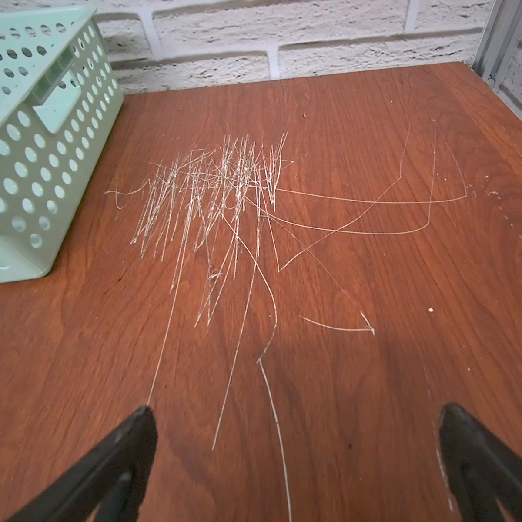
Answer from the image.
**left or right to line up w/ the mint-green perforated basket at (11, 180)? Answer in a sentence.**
Aligning the TCP with the mint-green perforated basket at (11, 180) requires a shift to the left.

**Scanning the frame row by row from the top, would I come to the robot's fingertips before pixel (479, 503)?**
Yes.

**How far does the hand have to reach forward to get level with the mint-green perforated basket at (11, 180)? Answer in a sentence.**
Along where the gripper points, the separation between its tips and the mint-green perforated basket at (11, 180) is 12 cm.

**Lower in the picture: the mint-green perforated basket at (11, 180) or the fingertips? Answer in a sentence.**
In the picture, the fingertips appear lower than the mint-green perforated basket at (11, 180).

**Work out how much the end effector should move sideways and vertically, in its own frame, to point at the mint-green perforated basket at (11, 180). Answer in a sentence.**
To line the gripper up with the mint-green perforated basket at (11, 180) in its own frame, it should move 18 cm to the left and 5 cm up.

